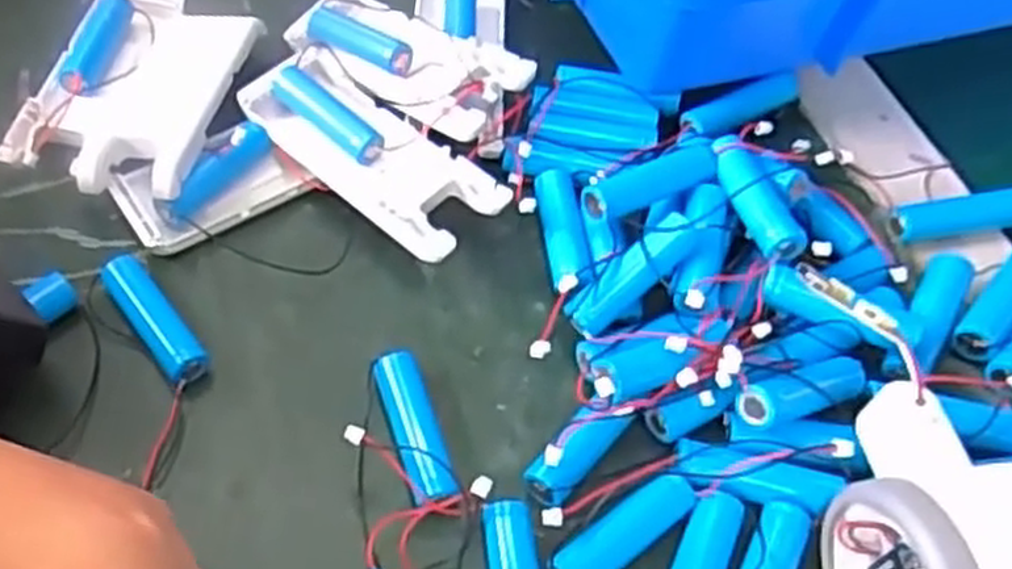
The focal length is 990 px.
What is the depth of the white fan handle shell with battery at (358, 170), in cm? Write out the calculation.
Edge pixels: (240, 89), (454, 250)
Real size ≈ 9.9 cm
Apparent size = √((454 - 240)² + (250 - 89)²) = 268 px
Distance from the camera = focal length · real size / apparent size = 990 · 9.9 / 268 = 36.6 cm
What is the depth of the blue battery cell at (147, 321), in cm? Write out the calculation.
Edge pixels: (111, 259), (198, 382)
Real size ≈ 5.1 cm
Apparent size = √((198 - 111)² + (382 - 259)²) = 151 px
Distance from the camera = focal length · real size / apparent size = 990 · 5.1 / 151 = 33.4 cm
